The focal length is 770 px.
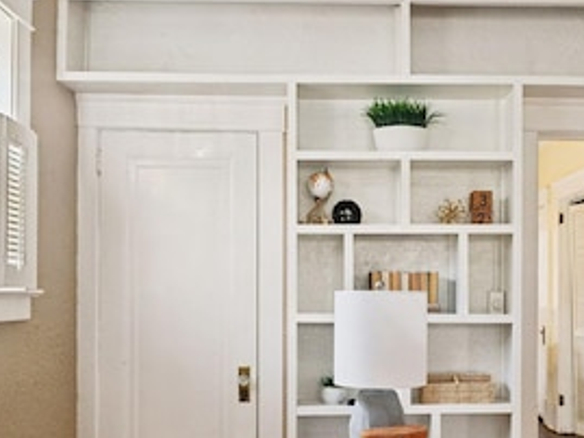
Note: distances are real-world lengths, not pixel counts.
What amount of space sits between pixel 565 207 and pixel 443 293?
348 cm

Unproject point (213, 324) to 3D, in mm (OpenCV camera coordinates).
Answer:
(-376, 519, 3764)

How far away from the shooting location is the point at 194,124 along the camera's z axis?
385 centimetres

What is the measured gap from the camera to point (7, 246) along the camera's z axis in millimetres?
2860

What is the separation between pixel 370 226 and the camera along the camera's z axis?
348cm

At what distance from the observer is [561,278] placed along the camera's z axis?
6740 mm

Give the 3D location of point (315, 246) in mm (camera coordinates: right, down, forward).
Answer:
(122, 138, 3767)

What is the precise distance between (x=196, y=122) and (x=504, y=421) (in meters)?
2.09

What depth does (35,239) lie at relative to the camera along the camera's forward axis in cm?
317

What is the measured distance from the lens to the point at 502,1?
358 centimetres

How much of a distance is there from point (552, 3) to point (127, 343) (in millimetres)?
2580

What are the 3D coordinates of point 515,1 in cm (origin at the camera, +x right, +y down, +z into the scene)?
(104, -100, 357)

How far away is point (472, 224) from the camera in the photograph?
353cm

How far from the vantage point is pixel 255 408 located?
12.2 feet

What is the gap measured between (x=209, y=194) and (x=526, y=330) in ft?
5.48

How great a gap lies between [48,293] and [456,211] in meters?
1.90

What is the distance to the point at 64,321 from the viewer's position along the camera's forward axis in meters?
3.59

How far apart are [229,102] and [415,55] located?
94cm
